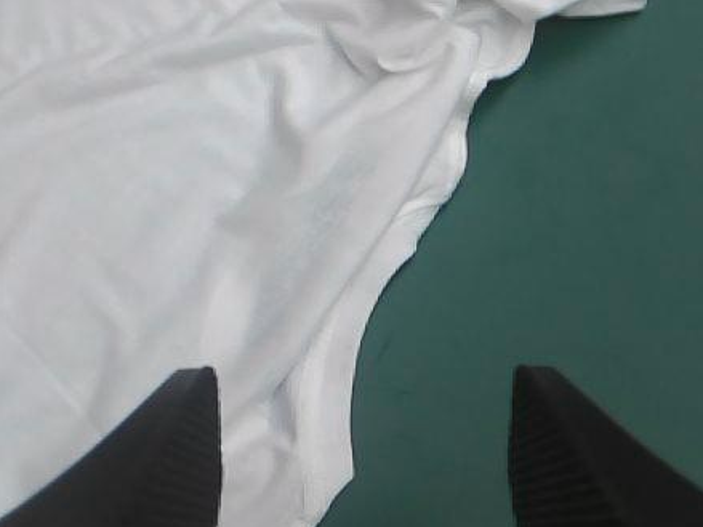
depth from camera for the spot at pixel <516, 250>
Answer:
about 0.440 m
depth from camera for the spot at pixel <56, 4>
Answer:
about 0.499 m
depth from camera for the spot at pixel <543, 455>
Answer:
about 0.104 m
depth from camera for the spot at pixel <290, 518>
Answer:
about 0.387 m
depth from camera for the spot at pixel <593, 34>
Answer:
about 0.494 m
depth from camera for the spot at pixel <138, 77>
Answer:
about 0.480 m
